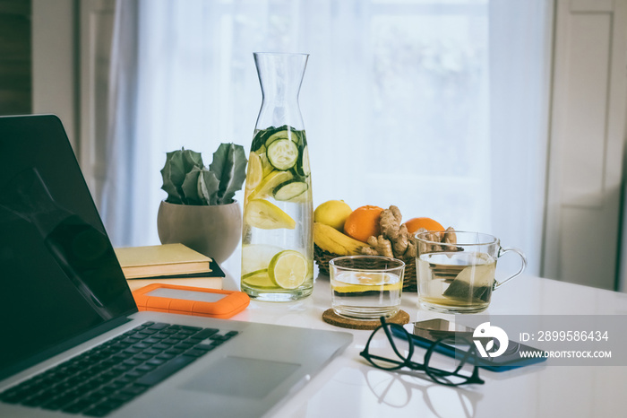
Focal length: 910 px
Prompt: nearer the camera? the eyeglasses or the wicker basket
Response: the eyeglasses

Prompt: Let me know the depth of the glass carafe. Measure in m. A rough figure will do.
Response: 1.06 meters

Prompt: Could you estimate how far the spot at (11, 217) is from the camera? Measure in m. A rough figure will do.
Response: 0.86 meters

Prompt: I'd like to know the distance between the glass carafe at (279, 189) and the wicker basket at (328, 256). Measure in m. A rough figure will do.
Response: 0.16 meters

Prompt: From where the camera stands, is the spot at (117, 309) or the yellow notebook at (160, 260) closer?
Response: the spot at (117, 309)

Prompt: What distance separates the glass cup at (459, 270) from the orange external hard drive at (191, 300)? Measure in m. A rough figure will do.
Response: 0.30 meters

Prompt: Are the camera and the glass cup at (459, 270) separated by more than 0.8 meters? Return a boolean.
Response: true

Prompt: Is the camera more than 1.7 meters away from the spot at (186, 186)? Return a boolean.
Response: false

